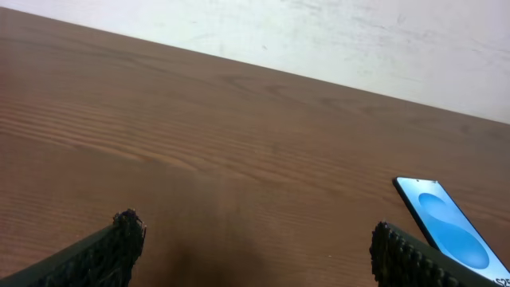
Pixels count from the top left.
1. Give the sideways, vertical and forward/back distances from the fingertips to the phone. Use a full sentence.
Getting the fingertips onto the phone requires moving 230 mm to the right, 157 mm down and 153 mm forward.
